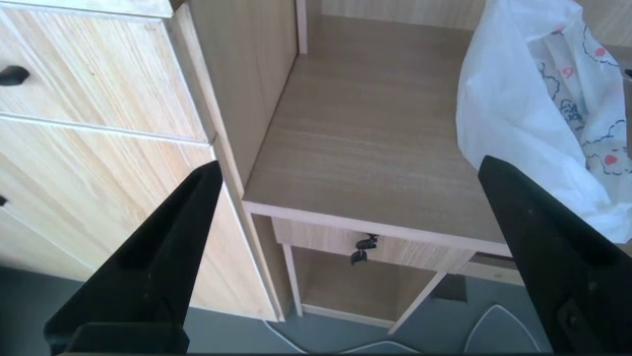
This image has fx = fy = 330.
> Work out which of the key located at (361, 245) and the bag located at (542, 98) is closer to the camera.
the bag
> how far away is the surface at (90, 107) from the camera in this shot
I need it in metres.
0.335m
> Which is the closer of the two, the surface at (297, 302) or the surface at (241, 235)?
the surface at (241, 235)
> Which is closer to the camera if you compare the surface at (539, 201) and the surface at (337, 195)?
the surface at (539, 201)
> What depth would a depth sensor at the camera report for the surface at (259, 219)? I need it in metres.
0.514m
> How far away does the surface at (37, 264) sit from the point where this was shot? I need it in metres.
0.916m
